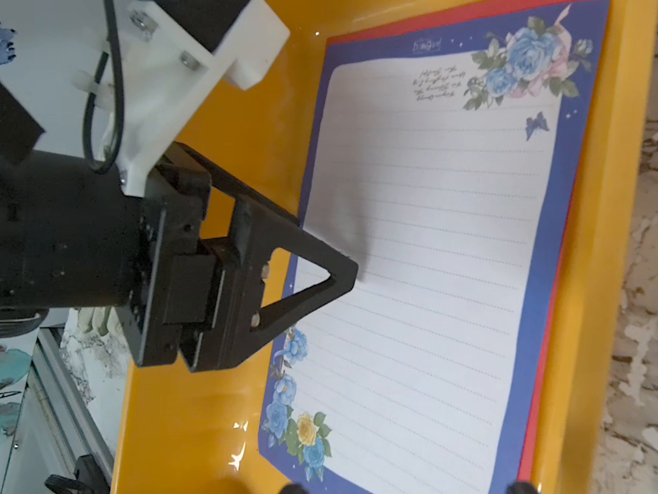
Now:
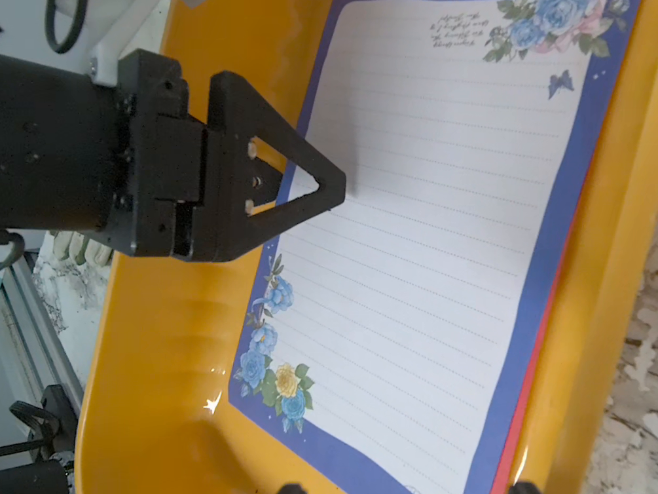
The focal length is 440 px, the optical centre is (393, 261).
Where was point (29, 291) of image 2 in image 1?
[58, 365]
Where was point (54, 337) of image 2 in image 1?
[83, 408]
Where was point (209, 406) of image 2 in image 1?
[234, 462]
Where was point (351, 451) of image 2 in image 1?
[369, 493]
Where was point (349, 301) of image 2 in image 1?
[354, 346]
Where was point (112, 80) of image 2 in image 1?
moved
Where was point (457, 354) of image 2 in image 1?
[459, 388]
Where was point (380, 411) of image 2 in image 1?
[393, 450]
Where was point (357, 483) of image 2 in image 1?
out of view
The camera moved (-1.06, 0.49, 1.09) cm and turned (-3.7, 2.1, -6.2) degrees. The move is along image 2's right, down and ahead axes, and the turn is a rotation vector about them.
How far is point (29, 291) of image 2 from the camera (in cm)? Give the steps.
Same point in image 1: (58, 365)
Lens distortion: small, but non-square pixels can throw off triangulation
Depth by eye ≈ 49.0 cm
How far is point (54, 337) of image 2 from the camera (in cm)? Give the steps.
Same point in image 1: (83, 408)
Lens distortion: small, but non-square pixels can throw off triangulation
Depth by eye ≈ 44.6 cm
